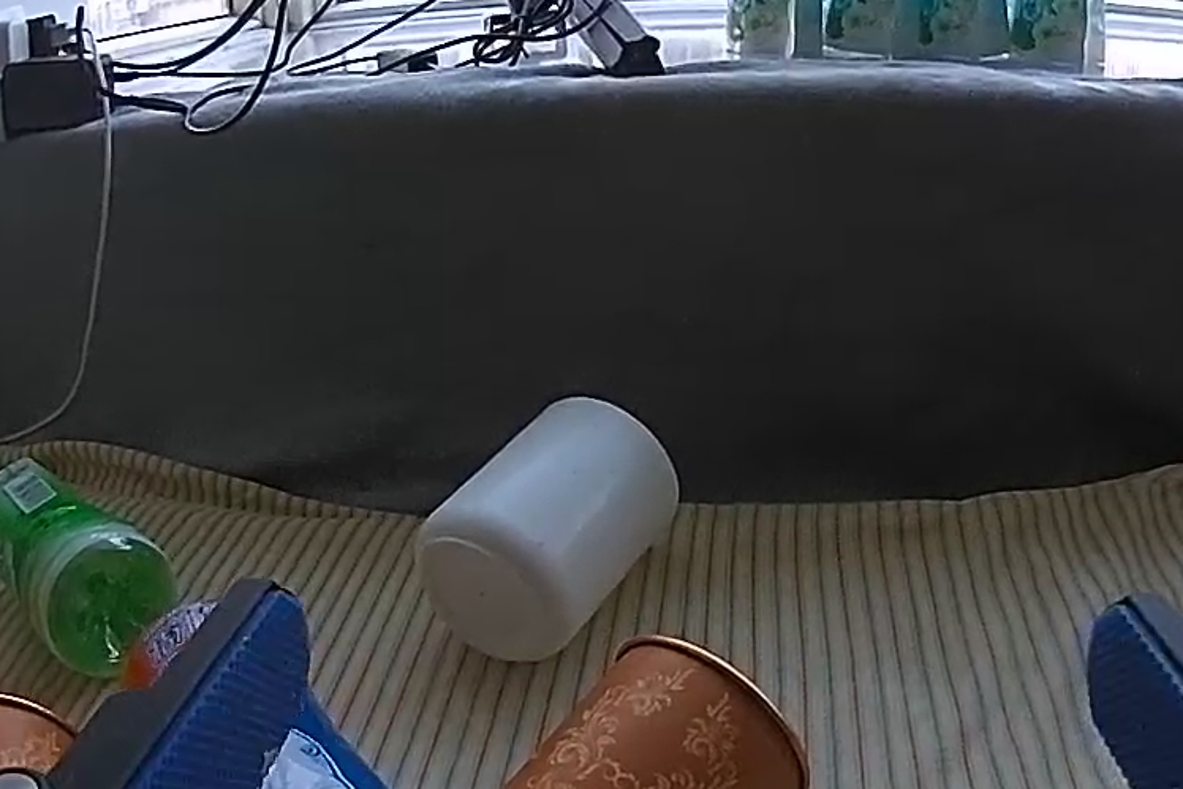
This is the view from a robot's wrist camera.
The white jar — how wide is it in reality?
2.6 inches
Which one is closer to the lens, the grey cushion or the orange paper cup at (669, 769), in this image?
Looks like the orange paper cup.
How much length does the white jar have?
Roughly 4.4 inches at its longest.
